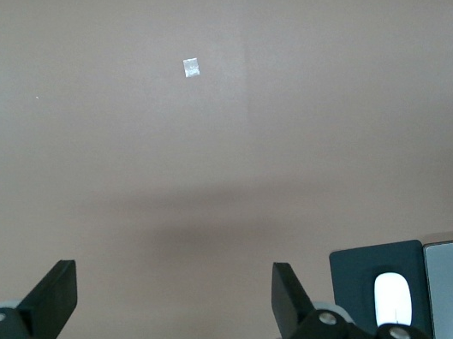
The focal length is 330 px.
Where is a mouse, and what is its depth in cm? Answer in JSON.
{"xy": [392, 300], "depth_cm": 57.0}
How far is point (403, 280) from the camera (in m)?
0.569
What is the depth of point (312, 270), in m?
0.590
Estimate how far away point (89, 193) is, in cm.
59.8
